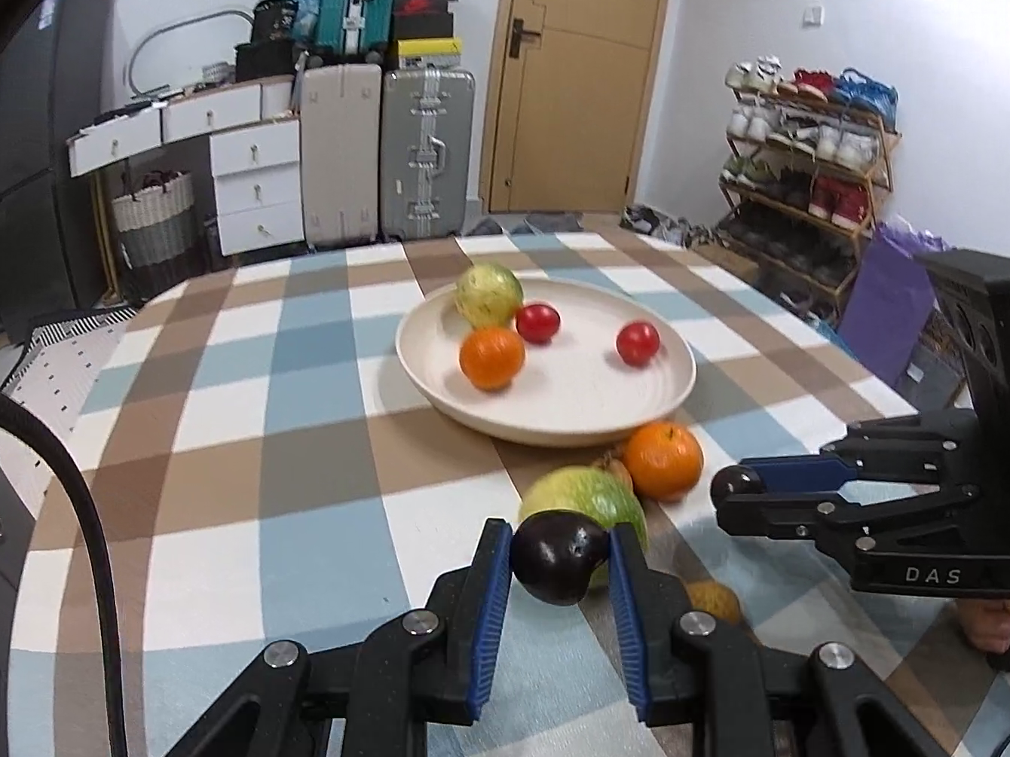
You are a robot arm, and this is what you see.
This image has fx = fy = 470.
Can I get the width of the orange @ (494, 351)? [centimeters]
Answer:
3.9 centimeters
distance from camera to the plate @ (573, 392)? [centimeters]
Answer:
29.7 centimeters
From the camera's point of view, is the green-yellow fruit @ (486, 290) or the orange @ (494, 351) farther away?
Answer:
the green-yellow fruit
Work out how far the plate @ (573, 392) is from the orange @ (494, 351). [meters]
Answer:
0.060 meters
